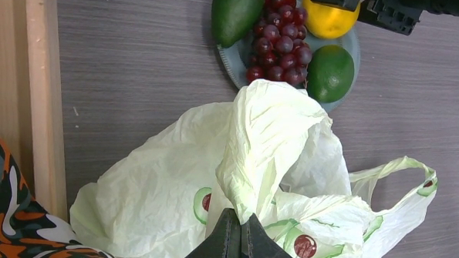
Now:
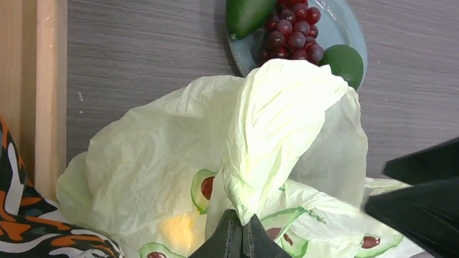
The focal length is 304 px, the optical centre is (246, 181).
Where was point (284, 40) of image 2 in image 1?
[271, 46]
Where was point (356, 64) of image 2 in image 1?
[347, 66]
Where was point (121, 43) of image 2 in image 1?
[112, 55]
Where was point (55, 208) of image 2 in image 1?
[55, 225]
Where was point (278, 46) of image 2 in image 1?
[266, 52]
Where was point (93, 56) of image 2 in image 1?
[86, 70]
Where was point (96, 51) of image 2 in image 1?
[88, 66]
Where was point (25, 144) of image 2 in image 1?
[25, 161]
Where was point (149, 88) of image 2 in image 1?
[141, 99]
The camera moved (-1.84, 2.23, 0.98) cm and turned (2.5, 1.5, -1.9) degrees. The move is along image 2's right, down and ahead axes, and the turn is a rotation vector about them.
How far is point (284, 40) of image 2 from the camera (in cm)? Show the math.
In image 1: (271, 46)
Lens distortion: small
Corrected for the turn = (271, 46) rotated by (-2.5, -1.5, 1.9) degrees = (267, 63)
Parallax in y = 63 - 40 = 23 px
Pixels from centre = 63 - 181 = -118 px
Depth = (focal length · move down - pixels from centre · move ahead) / parallax = (304 · 2.23 - (-118) · 0.98) / 23 = (677.92 - (-115.64)) / 23 = 793.56 / 23 = 34.5 cm
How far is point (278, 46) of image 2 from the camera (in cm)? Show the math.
In image 1: (266, 52)
Lens distortion: small
Corrected for the turn = (266, 52) rotated by (-2.5, -1.5, 1.9) degrees = (262, 68)
Parallax in y = 68 - 46 = 22 px
Pixels from centre = 68 - 181 = -113 px
Depth = (focal length · move down - pixels from centre · move ahead) / parallax = (304 · 2.23 - (-113) · 0.98) / 22 = (677.92 - (-110.74)) / 22 = 788.66 / 22 = 35.8 cm
